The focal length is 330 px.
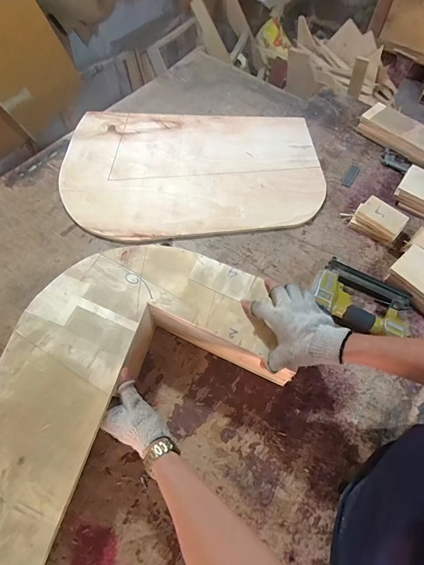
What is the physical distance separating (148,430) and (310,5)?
2829mm

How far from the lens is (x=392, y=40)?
1.973 meters

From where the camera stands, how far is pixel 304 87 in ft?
5.065

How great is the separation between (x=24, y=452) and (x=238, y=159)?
2.580 feet

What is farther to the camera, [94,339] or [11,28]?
[11,28]

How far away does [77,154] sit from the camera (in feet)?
2.868

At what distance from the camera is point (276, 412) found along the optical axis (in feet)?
1.982

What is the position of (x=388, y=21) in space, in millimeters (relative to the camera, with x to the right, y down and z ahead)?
(1050, -1553, 1958)

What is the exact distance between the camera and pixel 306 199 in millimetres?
829

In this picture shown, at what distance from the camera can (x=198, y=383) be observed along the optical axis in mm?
623

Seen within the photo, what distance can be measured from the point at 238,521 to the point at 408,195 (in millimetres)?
768

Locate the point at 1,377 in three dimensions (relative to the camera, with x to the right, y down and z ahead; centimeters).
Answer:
(-32.7, 14.8, 51.0)

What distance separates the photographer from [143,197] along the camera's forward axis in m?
0.818

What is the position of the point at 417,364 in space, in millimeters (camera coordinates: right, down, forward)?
(264, 105, 423)

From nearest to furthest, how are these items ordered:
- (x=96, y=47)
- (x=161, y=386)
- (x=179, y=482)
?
(x=179, y=482) → (x=161, y=386) → (x=96, y=47)

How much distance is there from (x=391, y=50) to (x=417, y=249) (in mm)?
1996

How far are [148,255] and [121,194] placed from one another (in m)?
0.283

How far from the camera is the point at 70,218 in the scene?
0.787 metres

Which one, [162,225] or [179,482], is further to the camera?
[162,225]

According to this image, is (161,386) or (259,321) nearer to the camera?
(259,321)

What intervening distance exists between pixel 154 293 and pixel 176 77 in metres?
0.855

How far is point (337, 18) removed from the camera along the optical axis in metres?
2.229

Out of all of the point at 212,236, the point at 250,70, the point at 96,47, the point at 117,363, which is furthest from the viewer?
the point at 250,70
